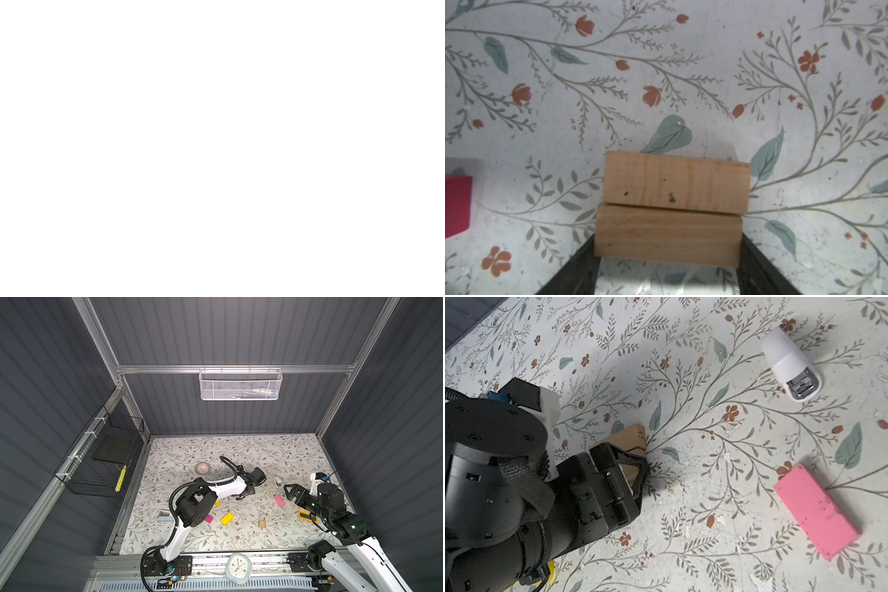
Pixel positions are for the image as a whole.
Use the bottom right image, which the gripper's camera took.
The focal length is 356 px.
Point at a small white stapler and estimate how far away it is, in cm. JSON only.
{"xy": [789, 365], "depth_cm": 26.4}
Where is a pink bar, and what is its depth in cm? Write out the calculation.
Pixel: (816, 510)
Endpoints: (799, 524), (831, 498)
Span in pixels = sqrt((831 - 799)^2 + (524 - 498)^2) = 41 px
Actual span ≈ 2.9 cm
Distance = focal length * actual span / span in pixels = 356 * 2.9 / 41 = 25.2 cm
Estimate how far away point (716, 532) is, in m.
0.31
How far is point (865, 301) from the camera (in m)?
0.29
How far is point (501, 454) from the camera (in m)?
0.18
